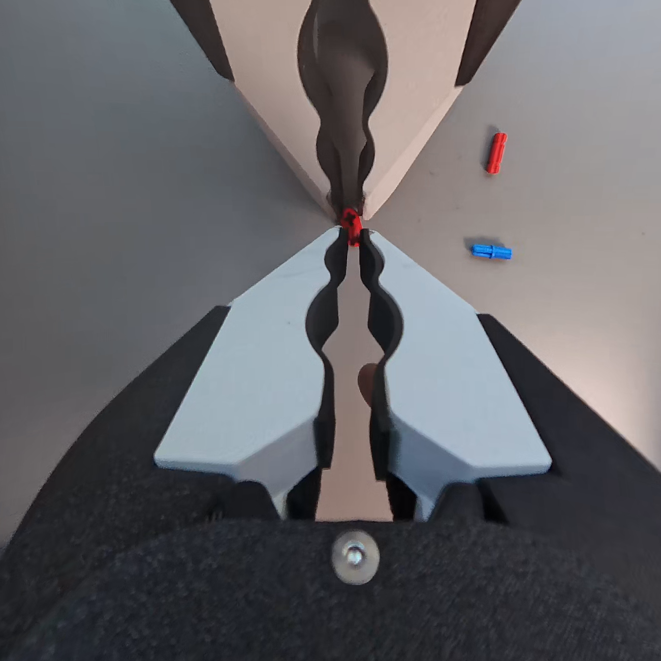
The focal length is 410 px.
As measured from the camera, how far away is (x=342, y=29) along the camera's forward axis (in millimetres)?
137

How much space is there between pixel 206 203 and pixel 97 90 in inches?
2.19

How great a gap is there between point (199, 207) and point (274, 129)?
2.31 inches

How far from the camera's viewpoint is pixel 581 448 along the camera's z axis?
67mm

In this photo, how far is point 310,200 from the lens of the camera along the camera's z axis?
6.20 inches

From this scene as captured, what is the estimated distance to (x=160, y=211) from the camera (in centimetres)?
16.0

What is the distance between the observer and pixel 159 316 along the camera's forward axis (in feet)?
0.570

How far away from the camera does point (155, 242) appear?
16.4 centimetres

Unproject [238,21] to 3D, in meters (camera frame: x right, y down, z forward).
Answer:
(-0.022, -0.074, 0.089)

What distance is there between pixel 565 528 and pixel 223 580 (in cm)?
4.5

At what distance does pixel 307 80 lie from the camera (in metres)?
0.102

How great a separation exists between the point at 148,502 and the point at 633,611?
0.062 m

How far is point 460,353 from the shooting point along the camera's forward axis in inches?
3.30

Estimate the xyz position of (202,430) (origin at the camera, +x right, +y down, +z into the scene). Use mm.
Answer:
(-21, 16, 73)

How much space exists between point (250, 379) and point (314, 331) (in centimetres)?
2.1

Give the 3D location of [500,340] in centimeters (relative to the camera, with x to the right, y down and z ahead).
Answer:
(3.6, 0.2, 8.6)

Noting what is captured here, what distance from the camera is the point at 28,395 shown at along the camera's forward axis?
18.5 cm
